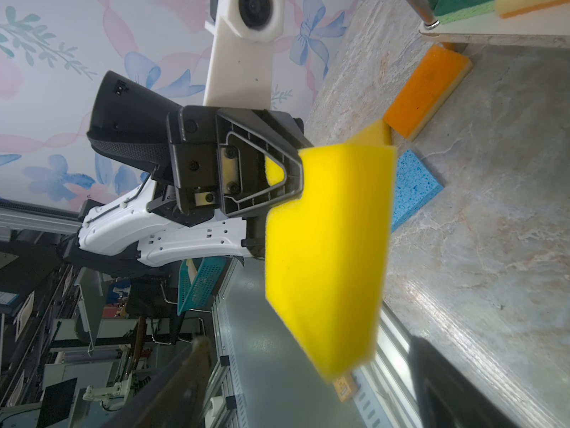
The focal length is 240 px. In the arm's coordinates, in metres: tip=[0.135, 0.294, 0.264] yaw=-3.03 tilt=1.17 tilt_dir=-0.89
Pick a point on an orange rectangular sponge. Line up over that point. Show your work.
Orange rectangular sponge: at (442, 69)
Spot straight below the gripper: (322, 349)
Gap right in the picture ≈ 0.025 m
Gap up in the picture ≈ 0.315 m
Picture right, in the arm's axes = (cos(yaw), sin(yaw)) = (cos(-3.03), sin(-3.03)) = (-0.994, -0.111)
Picture up, in the arm's axes = (-sin(yaw), cos(yaw)) = (0.111, -0.994)
Move = gap right · picture right + gap up · picture up = 0.025 · (-0.994, -0.111) + 0.315 · (0.111, -0.994) = (0.010, -0.316) m
New position = tip + move = (0.135, 0.294) + (0.010, -0.316) = (0.145, -0.022) m
Length of the move = √(0.010² + (-0.316)²) = 0.316 m
Lined up already (within 0.02 m)? 0.316 ≥ 0.02, so no
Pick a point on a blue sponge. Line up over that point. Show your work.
Blue sponge: at (418, 186)
Spot straight below the gripper: (322, 349)
Gap right in the picture ≈ -0.045 m (measured in the arm's xy plane; from this camera angle, the point appears right of the landing spot)
Gap up in the picture ≈ 0.175 m
Picture right, in the arm's axes = (cos(yaw), sin(yaw)) = (cos(-3.03), sin(-3.03)) = (-0.994, -0.111)
Picture up, in the arm's axes = (-sin(yaw), cos(yaw)) = (0.111, -0.994)
Move = gap right · picture right + gap up · picture up = -0.045 · (-0.994, -0.111) + 0.175 · (0.111, -0.994) = (0.064, -0.169) m
New position = tip + move = (0.135, 0.294) + (0.064, -0.169) = (0.199, 0.125) m
Length of the move = √(0.064² + (-0.169)²) = 0.181 m
Lined up already (within 0.02 m)? 0.181 ≥ 0.02, so no
